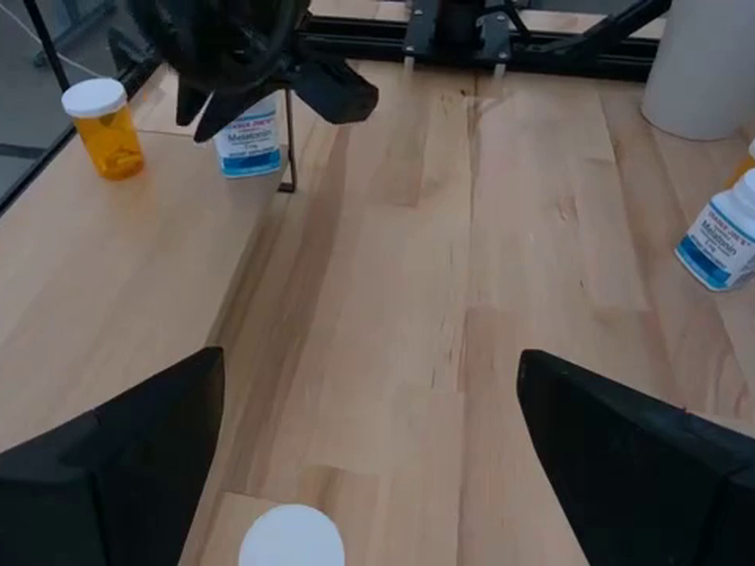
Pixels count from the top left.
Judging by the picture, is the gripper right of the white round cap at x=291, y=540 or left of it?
right
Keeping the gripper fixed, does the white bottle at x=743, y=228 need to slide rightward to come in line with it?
no
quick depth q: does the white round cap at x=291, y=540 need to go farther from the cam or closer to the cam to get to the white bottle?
farther
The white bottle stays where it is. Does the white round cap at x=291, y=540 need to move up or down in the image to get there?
up
